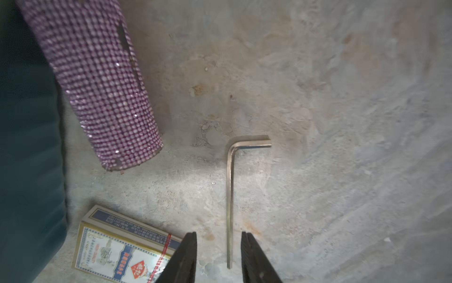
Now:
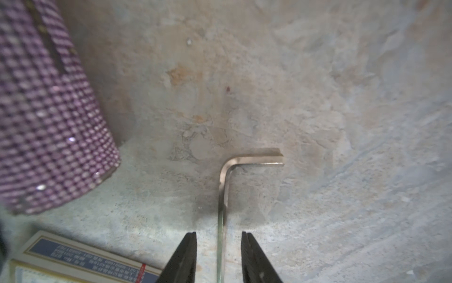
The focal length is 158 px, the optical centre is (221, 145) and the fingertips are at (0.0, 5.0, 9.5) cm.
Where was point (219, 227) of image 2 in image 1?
[228, 199]
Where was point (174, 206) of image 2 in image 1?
[194, 182]
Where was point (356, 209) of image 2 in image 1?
[331, 181]
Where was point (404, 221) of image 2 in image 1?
[371, 191]
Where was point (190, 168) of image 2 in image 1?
[206, 151]
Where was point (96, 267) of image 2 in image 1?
[136, 232]
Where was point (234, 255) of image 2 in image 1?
[240, 224]
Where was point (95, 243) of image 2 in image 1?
[134, 215]
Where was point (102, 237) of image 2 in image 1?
[140, 210]
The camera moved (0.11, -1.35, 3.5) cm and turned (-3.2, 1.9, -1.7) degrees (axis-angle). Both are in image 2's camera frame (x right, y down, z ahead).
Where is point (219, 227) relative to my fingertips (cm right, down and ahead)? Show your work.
Same point in image 1: (228, 199)
Lens distortion: small
With the camera's turn undone = (228, 199) rotated by (3.2, -1.9, 1.7) degrees = (221, 189)
Disparity in y = 189 - 227 = -38 px
Pixels from centre = 189 - 145 = 44 px
Depth = (focal length × move down - pixels from centre × move ahead) / disparity = (158 × (-1.35) - 44 × 3.5) / (-38) = (-213.3 - 154) / (-38) = -367.3 / (-38) = 9.7 cm
Right of the camera ≈ -0.1 cm
Down from the camera ≈ 4.7 cm
From the fingertips = (right, down, depth) - fingertips = (-0.1, 4.7, 9.7) - (0.0, 5.0, 9.5) = (-0.1, -0.3, 0.2) cm
Between the fingers? yes
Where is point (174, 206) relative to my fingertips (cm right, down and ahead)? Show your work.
Same point in image 1: (194, 182)
Lens distortion: small
With the camera's turn undone = (194, 182) rotated by (3.2, -1.9, 1.7) degrees = (188, 172)
Disparity in y = 172 - 206 = -34 px
Pixels from centre = 172 - 145 = 27 px
Depth = (focal length × move down - pixels from centre × move ahead) / disparity = (158 × (-1.35) - 27 × 3.5) / (-34) = (-213.3 - 94.5) / (-34) = -307.8 / (-34) = 9.1 cm
Right of the camera ≈ -2.7 cm
Down from the camera ≈ 3.2 cm
From the fingertips = (right, down, depth) - fingertips = (-2.7, 3.2, 9.1) - (0.0, 5.0, 9.5) = (-2.7, -1.8, -0.4) cm
Between the fingers? no
